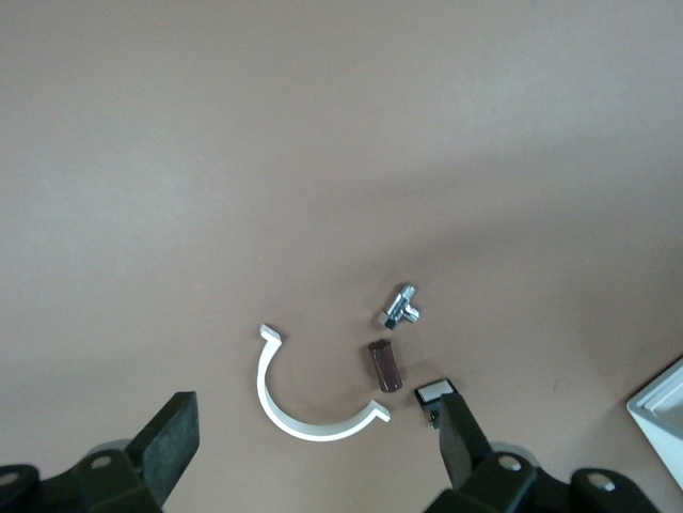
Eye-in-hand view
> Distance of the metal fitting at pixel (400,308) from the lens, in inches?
Depth: 19.8 inches.
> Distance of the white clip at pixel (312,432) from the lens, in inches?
Depth: 20.6 inches.
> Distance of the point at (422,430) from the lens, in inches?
Depth: 22.0 inches.
